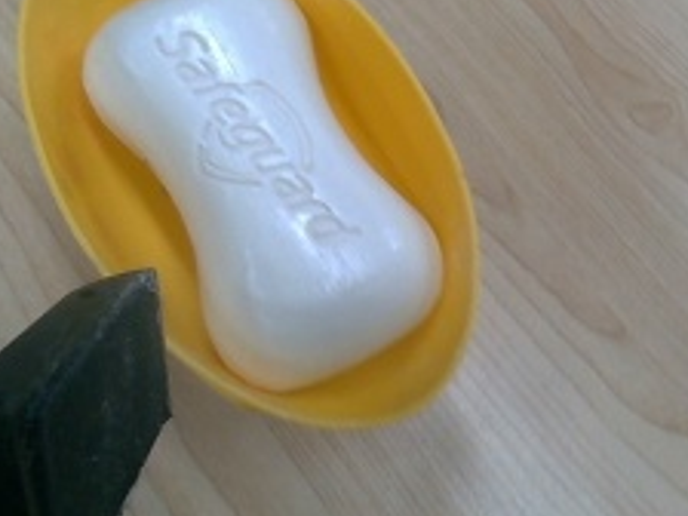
How far is the point at x=674, y=158 from where the picture was taken, in m? Tell me briefly. Close to 0.202 metres.
Could you check which is nearer to the camera, the point at x=563, y=1 or the point at x=105, y=16? Tell me briefly. The nearer one is the point at x=105, y=16.
Relative to the camera, is the point at x=563, y=127 farther off than the point at x=330, y=437? Yes
Find the depth of the point at x=542, y=459. Give it in m. Tell me briefly. About 0.173 metres from the camera.
